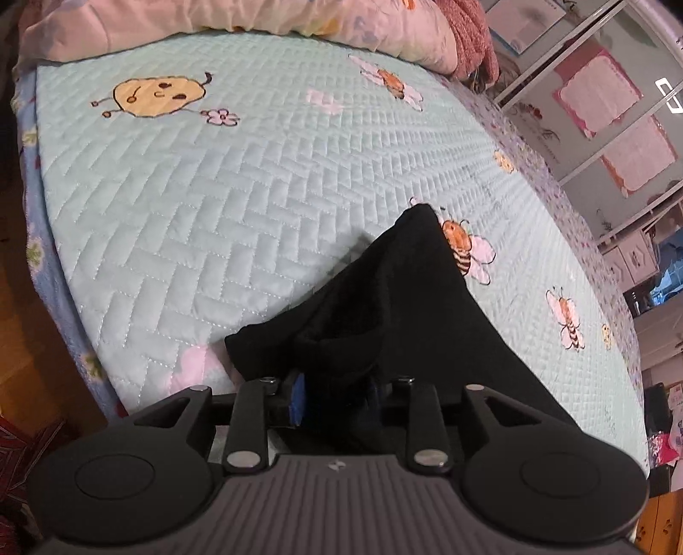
Is the surface at <370, 154> at a shallower depth than the surface at <581, 277>?
A. No
B. Yes
B
How far away does the surface at <556, 136> sit from the point where this was shot?
A. 313 centimetres
B. 166 centimetres
B
If I drew a straight line from the surface at <66, 240> to the surface at <219, 390>, how long would it be?
A. 13 centimetres
B. 23 centimetres
C. 4 centimetres
D. 7 centimetres
A
Can you tell how far the surface at <219, 390> is from the camera?
A. 33 centimetres
B. 15 centimetres
B
distance camera the surface at <577, 200>
A. 87 centimetres
B. 176 centimetres
C. 21 centimetres
D. 43 centimetres
B
